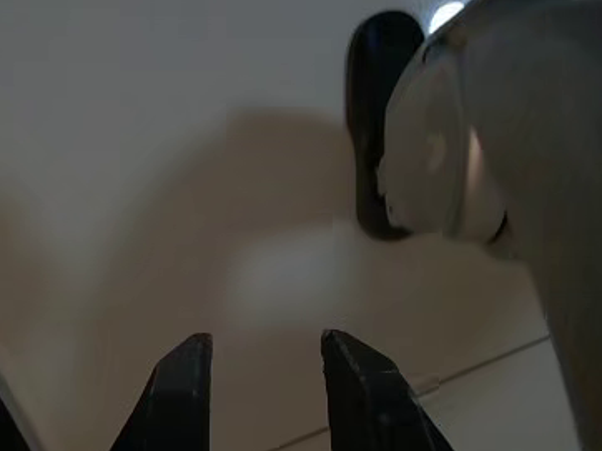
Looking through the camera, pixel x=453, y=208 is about 10.4 in away.
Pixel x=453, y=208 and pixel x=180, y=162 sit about 14.8 in from each other.
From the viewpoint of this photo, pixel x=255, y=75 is 23.2 in away.
